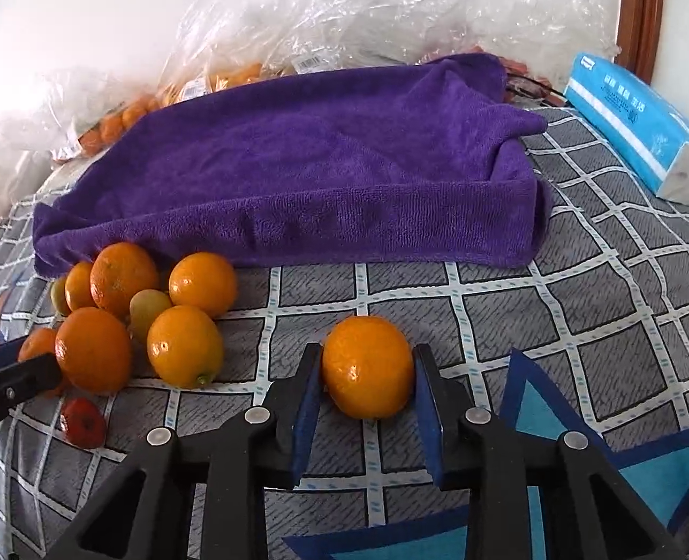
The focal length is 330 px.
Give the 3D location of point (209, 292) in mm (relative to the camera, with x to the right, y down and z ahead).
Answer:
(-59, 6, 135)

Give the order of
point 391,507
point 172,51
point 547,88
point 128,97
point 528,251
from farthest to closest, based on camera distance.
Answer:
point 128,97 → point 172,51 → point 547,88 → point 528,251 → point 391,507

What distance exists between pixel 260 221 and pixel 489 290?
107mm

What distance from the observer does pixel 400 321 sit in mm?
133

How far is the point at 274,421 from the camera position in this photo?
7.3 centimetres

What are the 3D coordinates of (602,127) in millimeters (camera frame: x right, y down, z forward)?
(217, -130, 194)

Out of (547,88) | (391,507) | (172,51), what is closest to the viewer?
(391,507)

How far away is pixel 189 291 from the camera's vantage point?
0.439 ft

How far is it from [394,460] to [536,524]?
0.183 ft

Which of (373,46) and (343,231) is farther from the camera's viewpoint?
(373,46)

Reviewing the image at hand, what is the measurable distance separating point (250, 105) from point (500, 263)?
0.27m

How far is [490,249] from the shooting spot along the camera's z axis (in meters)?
0.14

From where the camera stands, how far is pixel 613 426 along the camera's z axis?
0.09 meters

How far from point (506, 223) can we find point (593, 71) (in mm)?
220

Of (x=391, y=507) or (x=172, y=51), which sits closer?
(x=391, y=507)

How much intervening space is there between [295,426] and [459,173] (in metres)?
0.17

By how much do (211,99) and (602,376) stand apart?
373 mm

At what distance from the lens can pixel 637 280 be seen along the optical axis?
11.6cm

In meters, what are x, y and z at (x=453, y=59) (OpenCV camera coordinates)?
(0.100, -0.210, 0.250)

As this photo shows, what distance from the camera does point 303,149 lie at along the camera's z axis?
227 mm

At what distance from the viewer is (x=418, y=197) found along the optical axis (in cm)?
13.4

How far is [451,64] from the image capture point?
243 millimetres

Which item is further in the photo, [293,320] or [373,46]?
[373,46]
